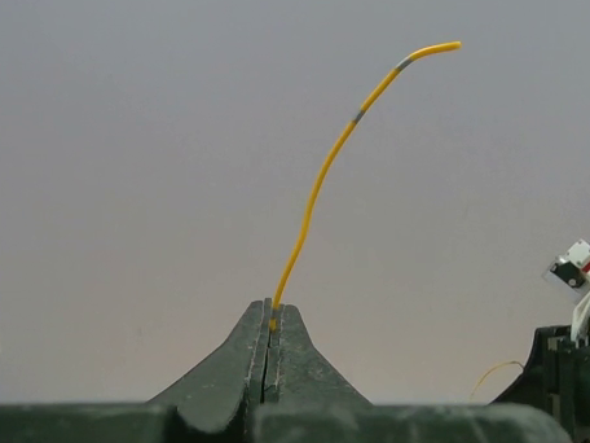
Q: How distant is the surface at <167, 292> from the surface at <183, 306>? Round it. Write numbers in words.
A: Three centimetres
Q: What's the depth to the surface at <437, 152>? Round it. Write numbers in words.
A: Sixty-eight centimetres
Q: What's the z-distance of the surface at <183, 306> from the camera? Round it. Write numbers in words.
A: Sixty-six centimetres
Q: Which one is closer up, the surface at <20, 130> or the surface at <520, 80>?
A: The surface at <20, 130>
